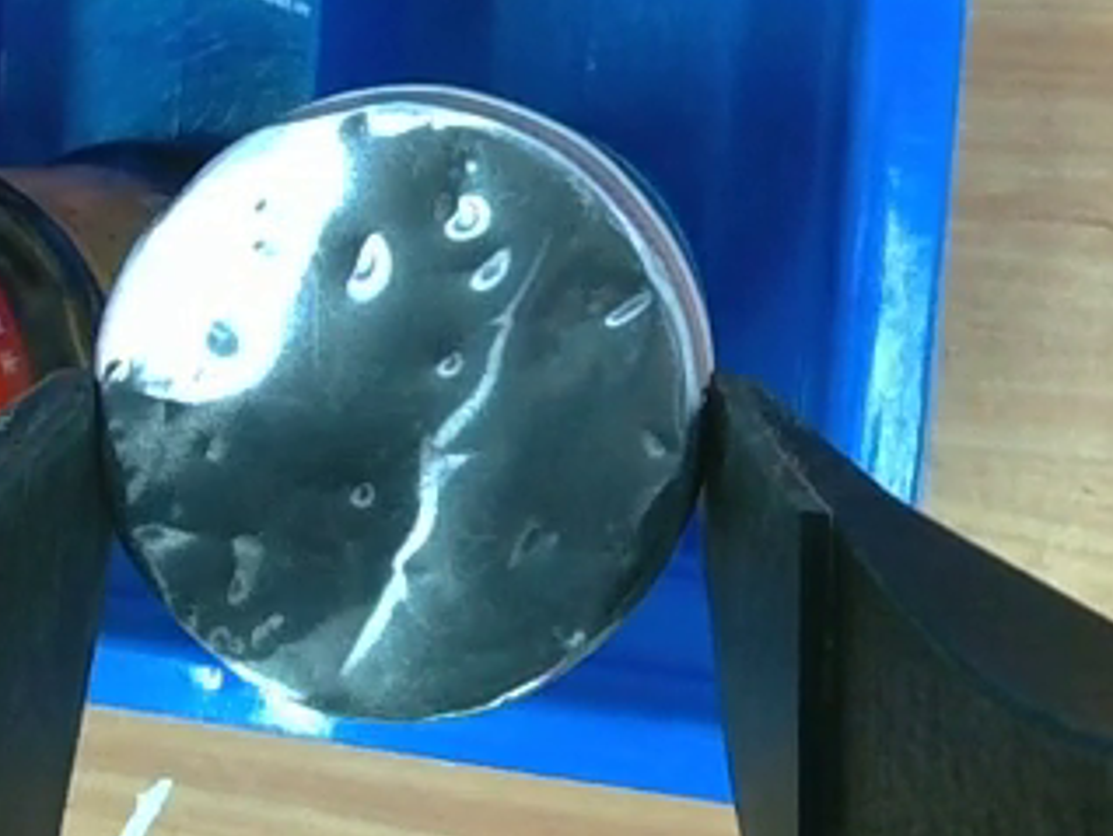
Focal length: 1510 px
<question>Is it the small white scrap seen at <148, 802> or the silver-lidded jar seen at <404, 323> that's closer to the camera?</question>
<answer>silver-lidded jar</answer>
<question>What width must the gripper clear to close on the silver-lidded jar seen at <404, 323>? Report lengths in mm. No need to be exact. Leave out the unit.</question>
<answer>54</answer>
